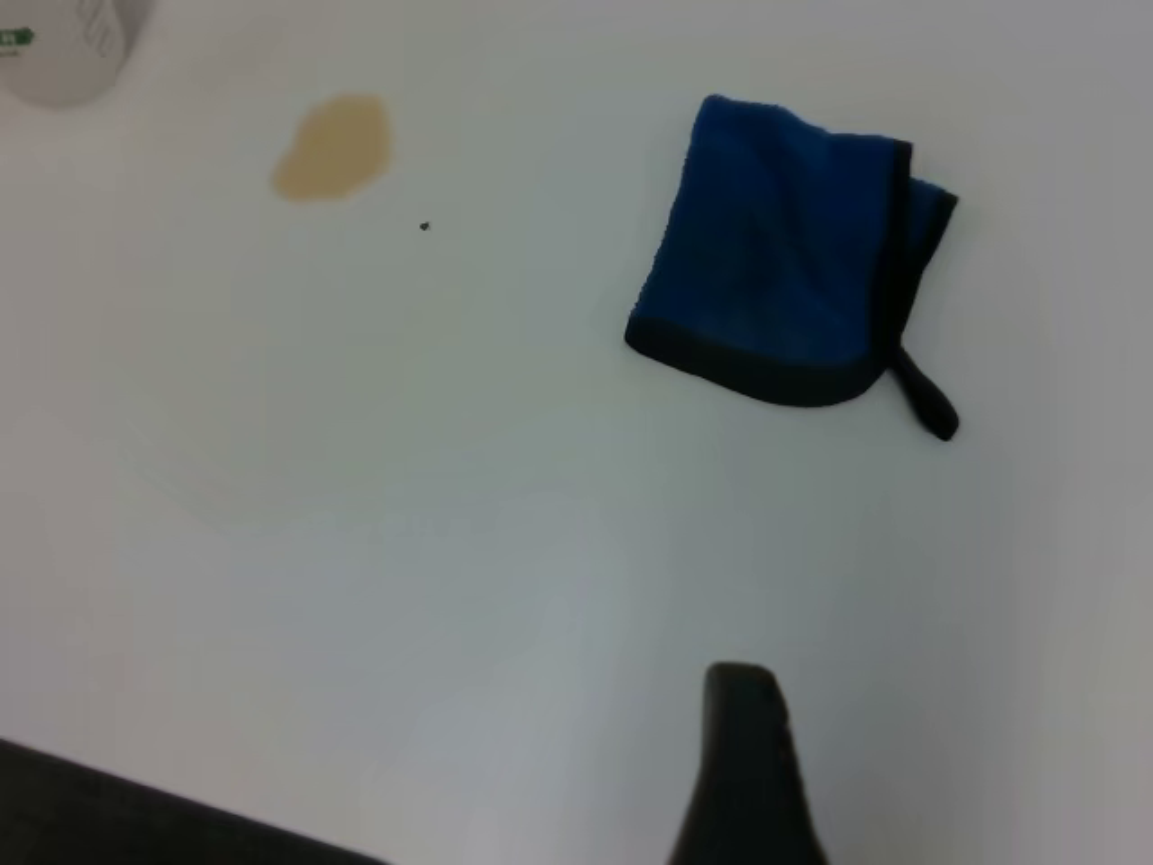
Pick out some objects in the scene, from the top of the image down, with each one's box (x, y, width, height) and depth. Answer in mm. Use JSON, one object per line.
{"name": "white cup", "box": [5, 0, 145, 106], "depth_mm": 463}
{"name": "blue cloth", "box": [625, 96, 332, 344], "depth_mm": 450}

